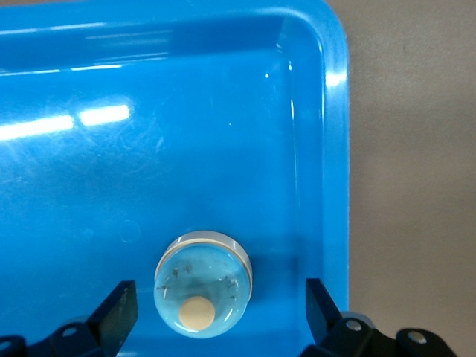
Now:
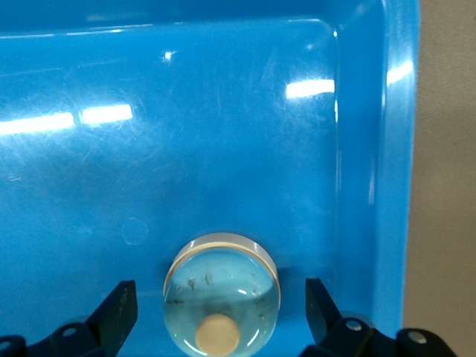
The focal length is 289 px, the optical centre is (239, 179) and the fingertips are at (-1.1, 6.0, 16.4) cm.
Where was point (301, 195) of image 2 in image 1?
[267, 194]
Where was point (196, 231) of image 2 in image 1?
[181, 229]
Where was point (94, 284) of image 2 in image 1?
[95, 282]
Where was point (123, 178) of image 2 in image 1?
[118, 188]
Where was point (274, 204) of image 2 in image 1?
[246, 204]
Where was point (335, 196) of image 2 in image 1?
[295, 192]
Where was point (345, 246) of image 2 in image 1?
[303, 237]
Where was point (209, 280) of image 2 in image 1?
[190, 269]
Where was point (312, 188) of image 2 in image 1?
[276, 187]
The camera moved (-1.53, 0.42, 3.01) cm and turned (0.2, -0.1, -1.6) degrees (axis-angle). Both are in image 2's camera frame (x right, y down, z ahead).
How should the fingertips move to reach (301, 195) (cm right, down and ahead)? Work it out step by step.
Match in image 1: (267, 194)
Lens distortion: small
With the camera's turn undone = (267, 194) rotated by (-0.2, 0.1, 1.6) degrees = (267, 196)
Disparity in x = 267 - 301 = -34 px
Pixels from centre = 267 - 239 = 28 px
Depth = (focal length · move right - pixels from centre · move ahead) / disparity = (289 · (-1.53) - 28 · 3.01) / (-34) = (-442.17 - 84.28) / (-34) = -526.45 / (-34) = 15.5 cm
Right of the camera = (x - centre x) · depth / focal length = (301 - 239) · 15.5 / 289 = 3.3 cm
Down from the camera = (y - centre y) · depth / focal length = (195 - 179) · 15.5 / 289 = 0.9 cm
Offset = (right, down, depth) - fingertips = (3.3, 0.9, 15.5) - (-1.1, 6.0, 16.4) = (4.4, -5.1, -0.9) cm
Between the fingers? no
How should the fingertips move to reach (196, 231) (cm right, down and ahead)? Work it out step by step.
Match in image 1: (181, 229)
Lens distortion: small
With the camera's turn undone = (181, 229) rotated by (-0.2, 0.1, 1.6) degrees = (180, 228)
Disparity in x = 180 - 196 = -16 px
Pixels from centre = 180 - 239 = -59 px
Depth = (focal length · move right - pixels from centre · move ahead) / disparity = (289 · (-1.53) - (-59) · 3.01) / (-16) = (-442.17 - (-177.59)) / (-16) = -264.58 / (-16) = 16.5 cm
Right of the camera = (x - centre x) · depth / focal length = (196 - 239) · 16.5 / 289 = -2.5 cm
Down from the camera = (y - centre y) · depth / focal length = (231 - 179) · 16.5 / 289 = 3.0 cm
Offset = (right, down, depth) - fingertips = (-2.5, 3.0, 16.5) - (-1.1, 6.0, 16.4) = (-1.4, -3.0, 0.1) cm
Between the fingers? no
